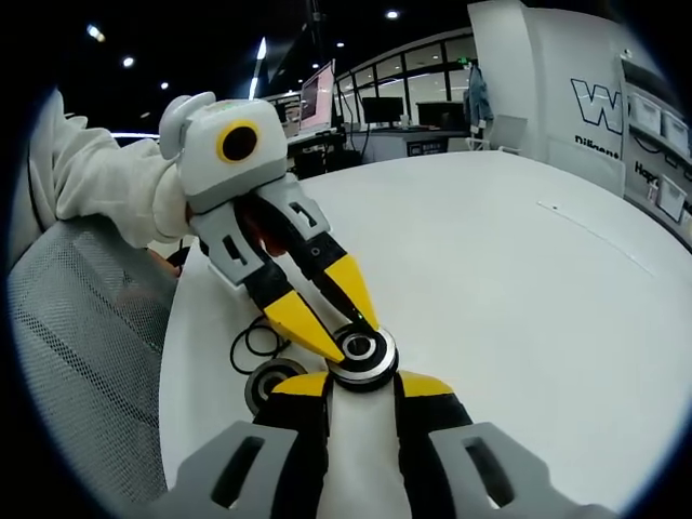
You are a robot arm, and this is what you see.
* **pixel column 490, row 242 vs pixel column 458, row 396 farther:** Pixel column 490, row 242
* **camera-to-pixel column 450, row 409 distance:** 64 millimetres
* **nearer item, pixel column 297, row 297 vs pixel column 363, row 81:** Pixel column 297, row 297
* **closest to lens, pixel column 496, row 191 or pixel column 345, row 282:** Pixel column 345, row 282
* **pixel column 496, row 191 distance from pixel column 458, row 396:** 385 millimetres
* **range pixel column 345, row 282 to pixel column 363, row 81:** 5480 millimetres
